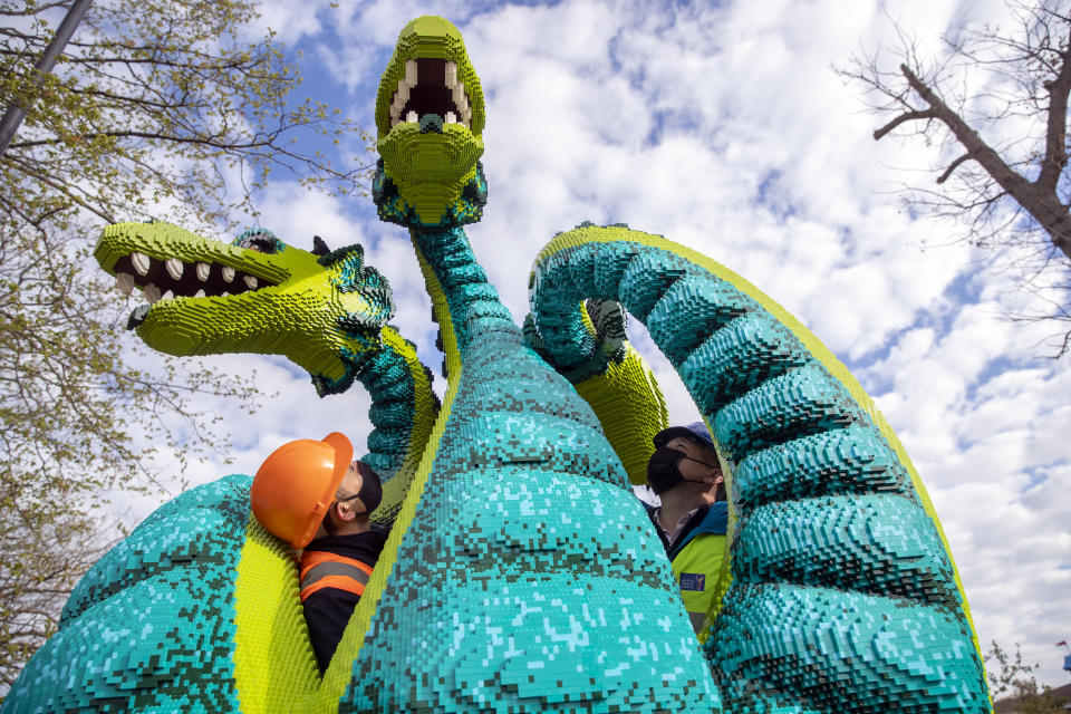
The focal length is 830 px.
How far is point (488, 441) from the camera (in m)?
2.06
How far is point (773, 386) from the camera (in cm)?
199.3
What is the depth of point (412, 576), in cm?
177.7
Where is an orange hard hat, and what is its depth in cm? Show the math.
Pixel: (299, 485)
Edge pixels: (268, 530), (337, 432)
Size in the image = sqrt((337 - 268)^2 + (530 - 432)^2) = 120 px
Real size ≈ 29.9 cm
Distance from the camera = focal length * real size / size in the image = 830 * 29.9 / 120 = 206.8 cm
